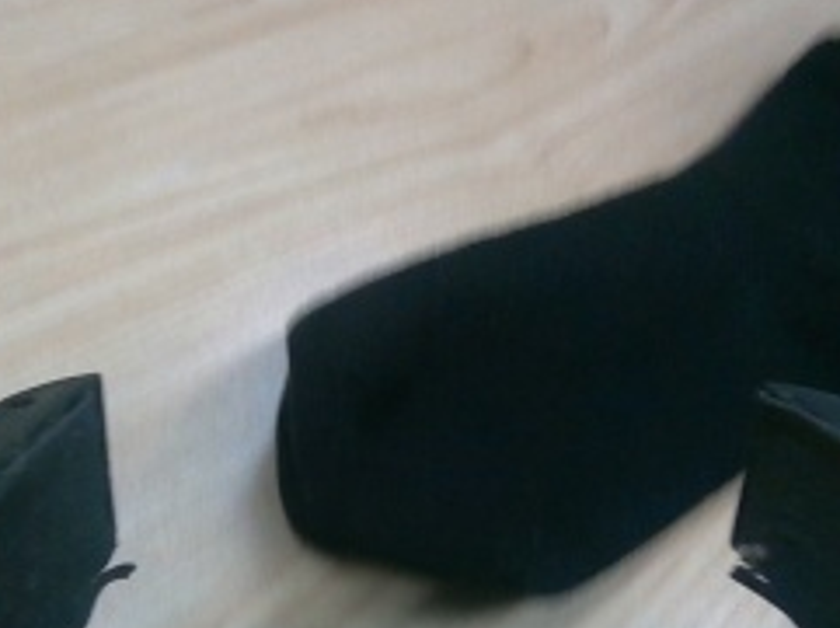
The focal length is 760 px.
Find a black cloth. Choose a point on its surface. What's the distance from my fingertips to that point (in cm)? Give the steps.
Where the fingertips would meet: at (424, 438), depth ≈ 11.2 cm
Black cloth: at (521, 385), depth ≈ 17.0 cm
Ahead = object depth − fingertip depth = 17.0 − 11.2 = 5.8 cm
Right of the fingertips ≈ 2.7 cm
Down from the fingertips ≈ -0.8 cm
Total distance = √(ahead² + right² + down²) = √(5.8² + 2.7² + (-0.8)²) = 6.4 cm
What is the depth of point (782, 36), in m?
0.300
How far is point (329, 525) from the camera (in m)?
0.150
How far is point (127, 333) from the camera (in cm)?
16.9
